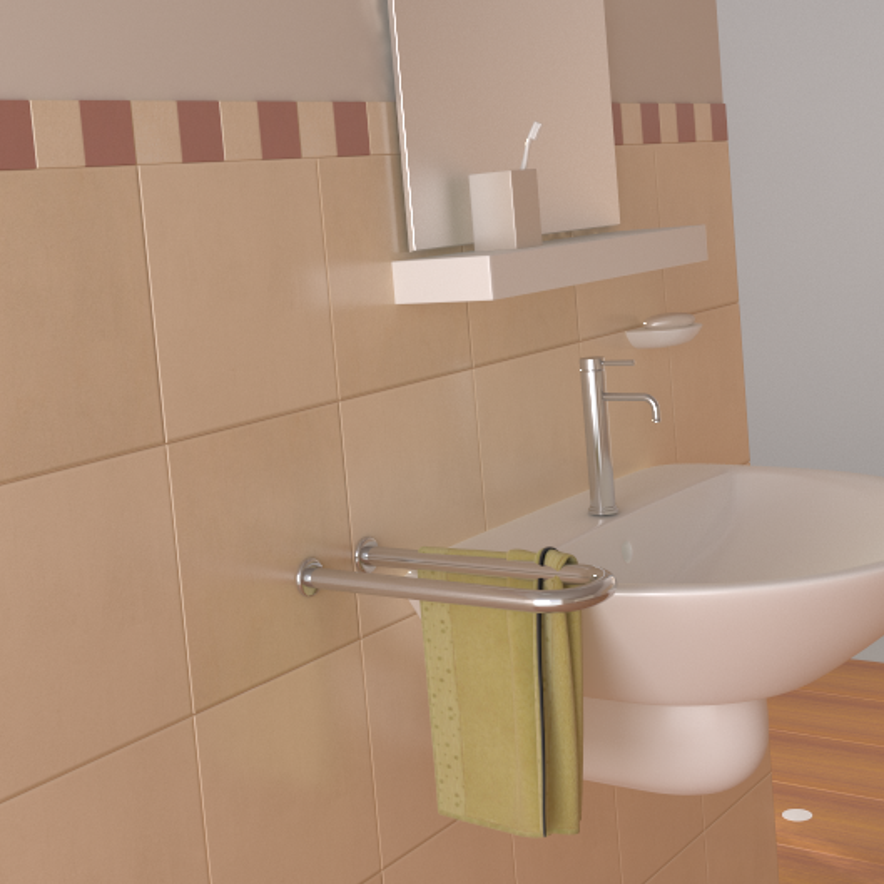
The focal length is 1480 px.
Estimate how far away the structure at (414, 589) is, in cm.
151.5
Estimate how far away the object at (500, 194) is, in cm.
177.1
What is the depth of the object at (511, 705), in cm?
156.7
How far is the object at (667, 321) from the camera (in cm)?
215.8
